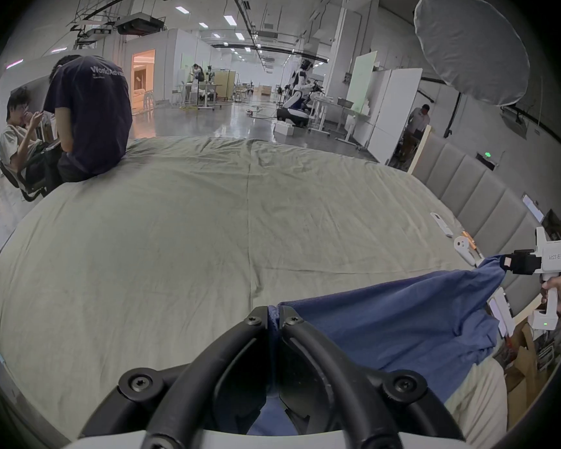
pixel column 238, row 338 compared to pixel column 293, row 105, nearer ... pixel column 238, row 338
viewer distance to pixel column 212, row 89 ... 475 cm
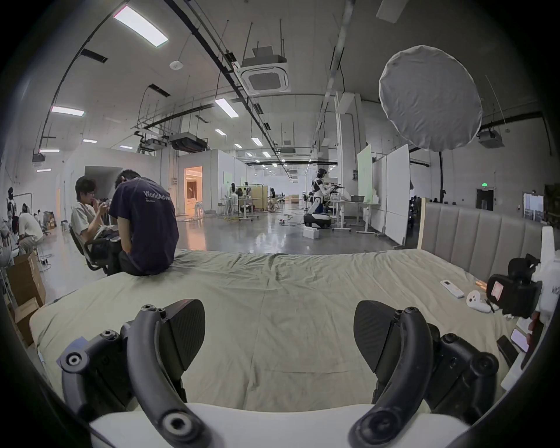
pixel column 215, row 264 compared to pixel column 273, row 101, nearer ... pixel column 215, row 264
viewer distance to pixel column 328, row 247 ... 270 cm
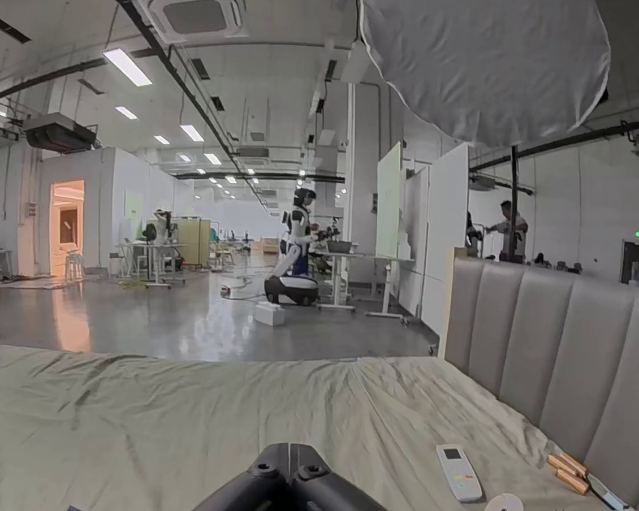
pixel column 248, row 453 compared to pixel column 364, row 55, nearer ... pixel column 248, row 453
viewer distance to pixel column 48, row 170 ... 557 cm
